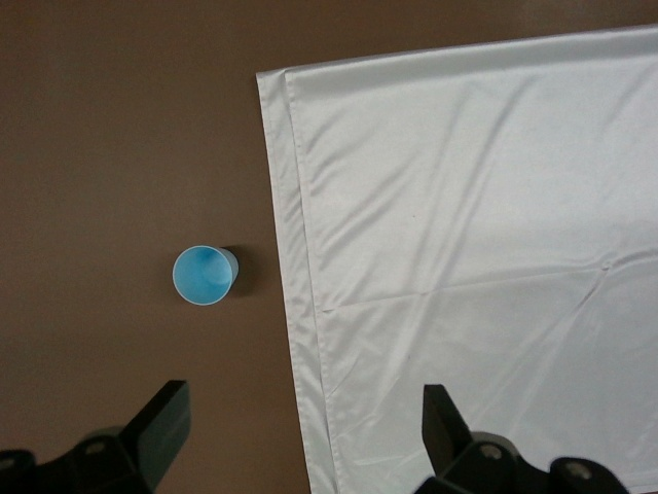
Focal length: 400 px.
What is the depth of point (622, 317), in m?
0.598
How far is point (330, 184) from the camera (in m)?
0.576
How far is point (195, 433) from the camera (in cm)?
60.7
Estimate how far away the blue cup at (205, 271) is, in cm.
59.0
